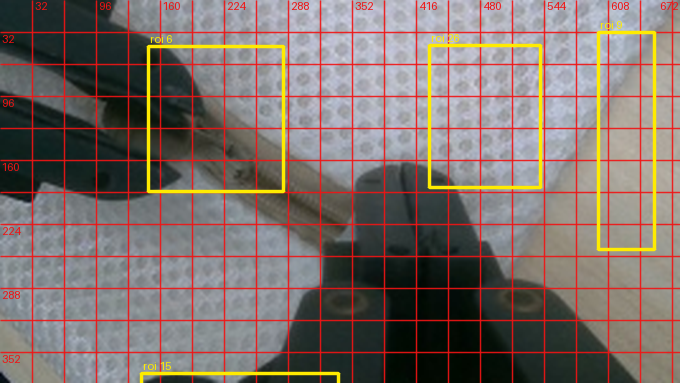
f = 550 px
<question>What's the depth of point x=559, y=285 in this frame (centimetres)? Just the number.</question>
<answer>10.7</answer>
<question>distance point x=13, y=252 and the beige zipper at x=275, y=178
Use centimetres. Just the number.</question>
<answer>6.4</answer>
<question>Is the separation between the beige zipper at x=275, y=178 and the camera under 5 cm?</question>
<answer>no</answer>
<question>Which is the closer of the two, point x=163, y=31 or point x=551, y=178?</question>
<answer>point x=551, y=178</answer>
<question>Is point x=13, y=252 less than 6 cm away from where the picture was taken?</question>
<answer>no</answer>
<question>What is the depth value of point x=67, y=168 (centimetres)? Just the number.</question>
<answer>8.5</answer>
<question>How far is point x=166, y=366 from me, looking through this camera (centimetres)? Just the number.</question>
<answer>11.9</answer>
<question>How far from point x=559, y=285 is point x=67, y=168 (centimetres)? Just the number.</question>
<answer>9.0</answer>
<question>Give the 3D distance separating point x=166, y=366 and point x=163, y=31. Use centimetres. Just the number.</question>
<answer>7.4</answer>
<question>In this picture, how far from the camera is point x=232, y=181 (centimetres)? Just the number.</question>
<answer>11.7</answer>
